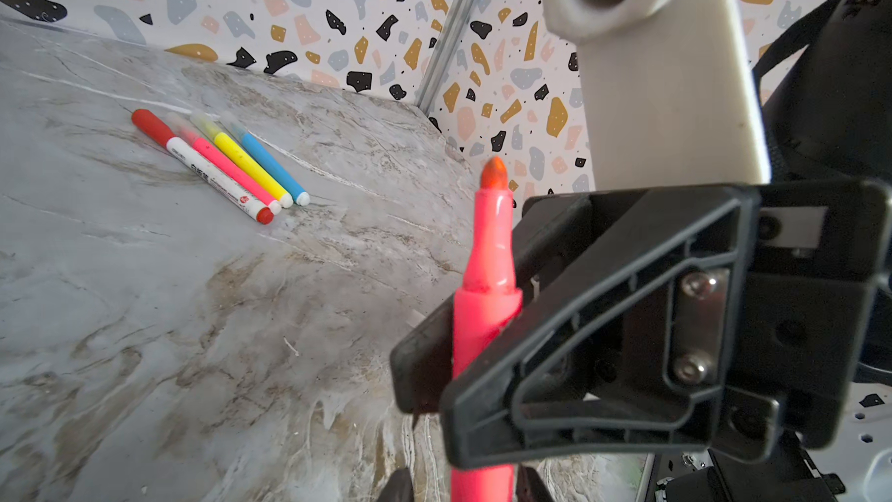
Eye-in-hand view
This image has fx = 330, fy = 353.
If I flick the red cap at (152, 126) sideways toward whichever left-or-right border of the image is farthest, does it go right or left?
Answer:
right
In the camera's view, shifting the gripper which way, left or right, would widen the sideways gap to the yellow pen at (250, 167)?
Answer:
right
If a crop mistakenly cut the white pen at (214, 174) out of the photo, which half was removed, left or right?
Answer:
left
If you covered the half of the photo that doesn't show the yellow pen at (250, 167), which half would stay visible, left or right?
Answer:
left
